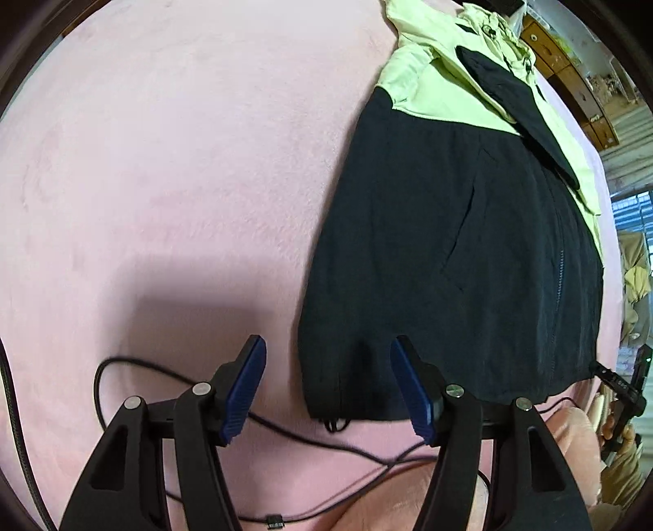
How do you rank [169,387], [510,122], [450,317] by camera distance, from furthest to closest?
[510,122] → [450,317] → [169,387]

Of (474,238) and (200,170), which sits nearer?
(200,170)

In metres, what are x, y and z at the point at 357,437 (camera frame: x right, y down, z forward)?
(0.021, 0.103, 0.136)

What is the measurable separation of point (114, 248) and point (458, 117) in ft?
0.947

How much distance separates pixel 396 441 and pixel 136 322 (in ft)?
0.598

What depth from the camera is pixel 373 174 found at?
14.5 centimetres

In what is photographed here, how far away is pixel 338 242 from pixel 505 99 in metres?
0.315

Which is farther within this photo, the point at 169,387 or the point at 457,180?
the point at 457,180

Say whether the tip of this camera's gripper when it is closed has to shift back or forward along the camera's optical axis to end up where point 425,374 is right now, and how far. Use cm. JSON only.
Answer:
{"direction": "back", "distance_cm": 4.7}

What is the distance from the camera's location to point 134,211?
4.61 inches

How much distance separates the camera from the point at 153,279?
0.118m

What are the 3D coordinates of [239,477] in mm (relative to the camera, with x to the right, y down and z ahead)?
(-56, 132, 117)

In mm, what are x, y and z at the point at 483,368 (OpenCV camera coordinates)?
(114, 66, 145)

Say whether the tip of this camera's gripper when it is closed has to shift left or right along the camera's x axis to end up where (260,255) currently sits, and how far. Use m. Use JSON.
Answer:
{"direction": "left", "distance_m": 0.035}

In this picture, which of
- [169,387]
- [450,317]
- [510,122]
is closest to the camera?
[169,387]

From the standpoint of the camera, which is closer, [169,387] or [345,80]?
[169,387]

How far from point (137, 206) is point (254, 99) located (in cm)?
10.5

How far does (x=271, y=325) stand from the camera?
5.17 inches

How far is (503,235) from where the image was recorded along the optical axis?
167mm

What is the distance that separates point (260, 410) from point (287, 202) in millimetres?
120

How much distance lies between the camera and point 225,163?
0.430 feet

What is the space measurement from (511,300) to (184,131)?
267mm

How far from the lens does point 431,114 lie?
0.535 feet

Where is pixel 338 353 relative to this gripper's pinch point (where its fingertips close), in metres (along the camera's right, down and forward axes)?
(0.008, 0.007, 0.001)

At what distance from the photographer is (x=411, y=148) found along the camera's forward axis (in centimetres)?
15.3

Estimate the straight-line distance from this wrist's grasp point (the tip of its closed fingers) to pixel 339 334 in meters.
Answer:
0.009

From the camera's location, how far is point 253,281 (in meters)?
0.131
